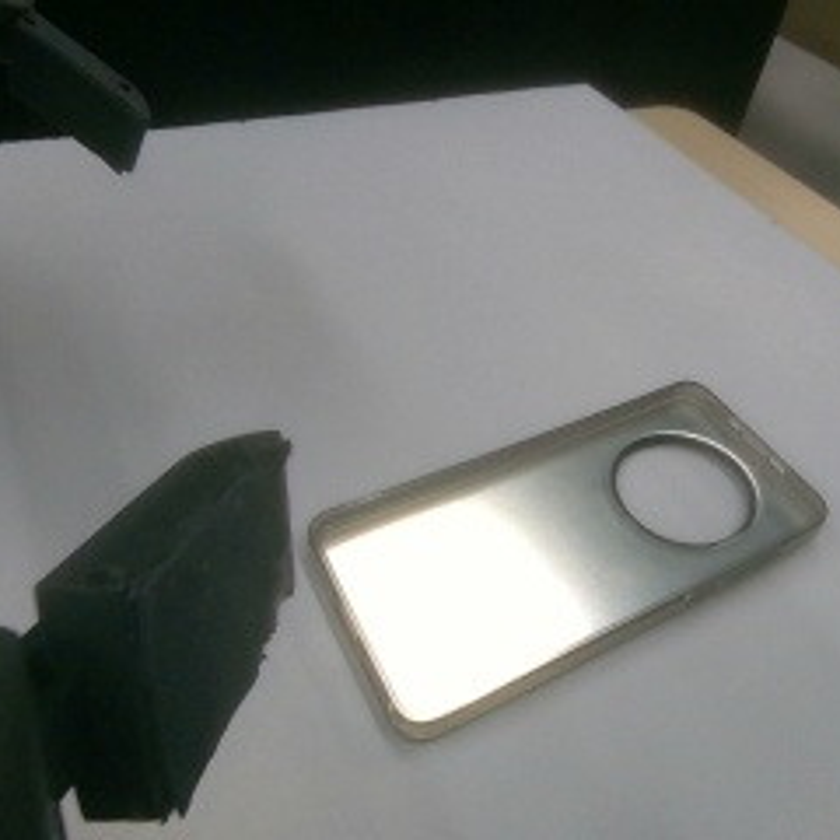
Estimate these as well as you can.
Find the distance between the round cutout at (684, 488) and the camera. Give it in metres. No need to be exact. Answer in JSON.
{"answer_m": 0.28}
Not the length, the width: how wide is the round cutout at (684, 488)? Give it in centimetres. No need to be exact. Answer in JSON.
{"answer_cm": 5}
